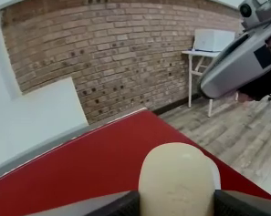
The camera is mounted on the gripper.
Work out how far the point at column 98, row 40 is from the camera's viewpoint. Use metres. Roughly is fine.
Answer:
1.26
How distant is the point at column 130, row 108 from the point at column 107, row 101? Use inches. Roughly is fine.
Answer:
11
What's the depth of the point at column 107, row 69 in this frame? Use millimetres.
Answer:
1391
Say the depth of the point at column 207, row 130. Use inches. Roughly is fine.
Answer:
57
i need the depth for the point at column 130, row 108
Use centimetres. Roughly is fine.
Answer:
166
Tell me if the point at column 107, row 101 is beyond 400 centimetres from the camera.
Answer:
no
